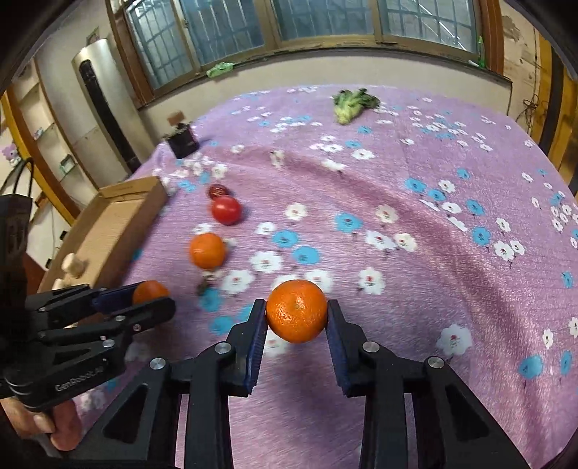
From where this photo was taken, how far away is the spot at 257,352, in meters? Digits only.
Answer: 0.082
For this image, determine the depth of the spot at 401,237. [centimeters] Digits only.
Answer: 16.7
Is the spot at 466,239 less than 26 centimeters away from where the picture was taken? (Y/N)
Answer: Y
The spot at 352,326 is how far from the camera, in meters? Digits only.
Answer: 0.092
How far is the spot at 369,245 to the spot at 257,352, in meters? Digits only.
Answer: 0.119
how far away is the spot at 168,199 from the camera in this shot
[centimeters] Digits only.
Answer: 28.3
